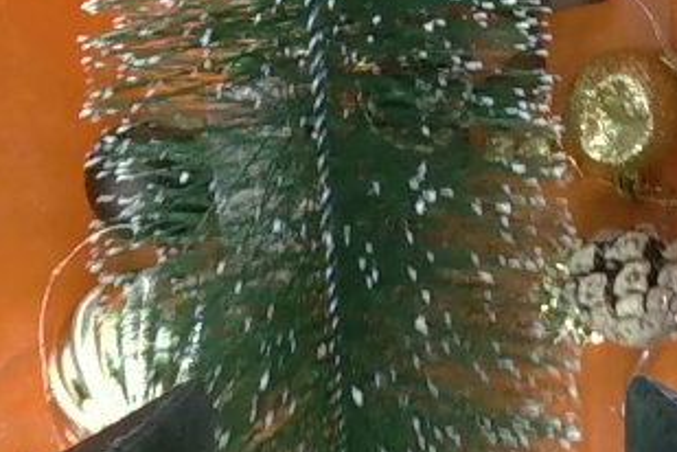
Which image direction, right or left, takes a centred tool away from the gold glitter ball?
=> left
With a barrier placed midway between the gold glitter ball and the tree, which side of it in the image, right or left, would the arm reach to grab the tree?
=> left
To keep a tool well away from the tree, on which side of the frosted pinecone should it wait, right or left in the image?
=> right
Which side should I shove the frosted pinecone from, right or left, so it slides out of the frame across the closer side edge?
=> left
